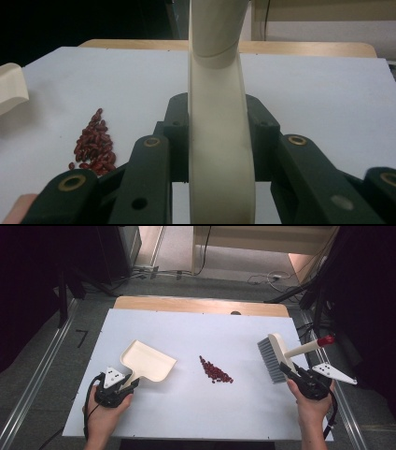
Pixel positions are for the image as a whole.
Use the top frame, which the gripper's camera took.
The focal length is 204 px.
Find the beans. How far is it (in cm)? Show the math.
Location: (93, 142)
Endpoints: (74, 150), (111, 138)
Size in pixels = sqrt((111 - 74)^2 + (150 - 138)^2) = 39 px
Real size ≈ 5.1 cm
Depth = focal length * real size / size in pixels = 204 * 5.1 / 39 = 26.7 cm
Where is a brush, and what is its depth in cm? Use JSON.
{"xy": [217, 116], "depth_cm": 8.6}
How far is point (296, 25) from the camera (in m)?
1.347
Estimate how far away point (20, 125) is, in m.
0.345
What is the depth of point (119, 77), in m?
0.414
